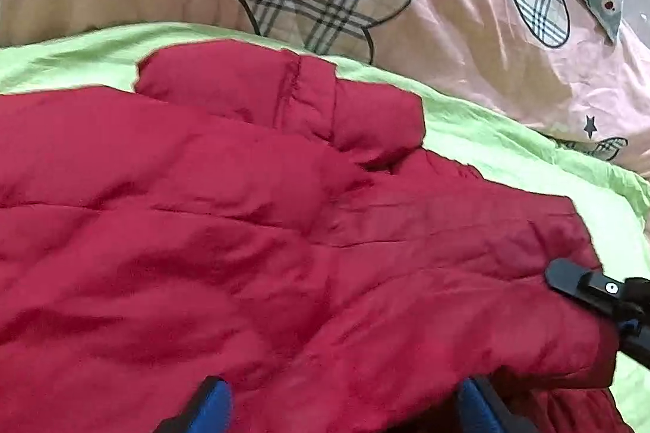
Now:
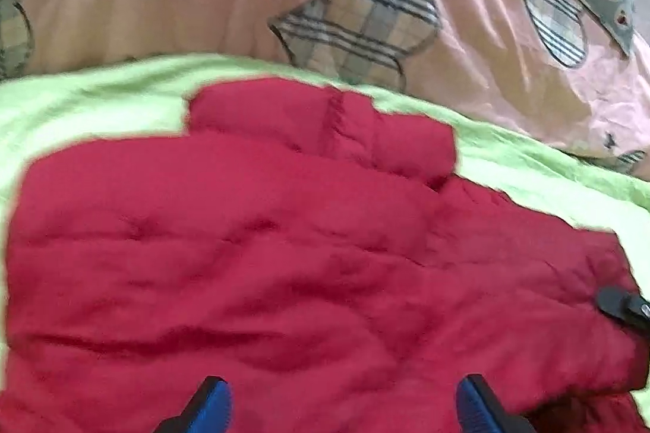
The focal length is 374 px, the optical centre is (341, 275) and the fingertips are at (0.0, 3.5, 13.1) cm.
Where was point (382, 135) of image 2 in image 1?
[343, 102]
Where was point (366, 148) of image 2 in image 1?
[324, 115]
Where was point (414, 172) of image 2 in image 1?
[376, 142]
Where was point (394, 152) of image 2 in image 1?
[356, 121]
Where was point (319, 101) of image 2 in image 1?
[276, 65]
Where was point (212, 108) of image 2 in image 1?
[162, 72]
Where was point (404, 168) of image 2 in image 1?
[365, 138]
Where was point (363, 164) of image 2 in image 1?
[317, 131]
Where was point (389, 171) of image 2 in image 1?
[347, 139]
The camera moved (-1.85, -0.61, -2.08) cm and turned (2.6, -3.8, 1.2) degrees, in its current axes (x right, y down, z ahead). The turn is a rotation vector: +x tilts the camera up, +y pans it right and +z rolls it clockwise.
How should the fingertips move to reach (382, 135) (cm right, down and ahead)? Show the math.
In image 1: (343, 102)
Lens distortion: too large to triangulate
Estimated depth ≈ 30.9 cm
Right of the camera ≈ 3.6 cm
Down from the camera ≈ -12.2 cm
Offset = (right, down, depth) − fingertips = (3.6, -12.2, 30.9) − (0.0, 3.5, 13.1) = (3.6, -15.7, 17.8) cm
Between the fingers? no
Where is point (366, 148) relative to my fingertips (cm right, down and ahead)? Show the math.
In image 1: (324, 115)
Lens distortion: too large to triangulate
Estimated depth ≈ 30.1 cm
Right of the camera ≈ 2.1 cm
Down from the camera ≈ -10.7 cm
Offset = (right, down, depth) − fingertips = (2.1, -10.7, 30.1) − (0.0, 3.5, 13.1) = (2.1, -14.2, 17.0) cm
Between the fingers? no
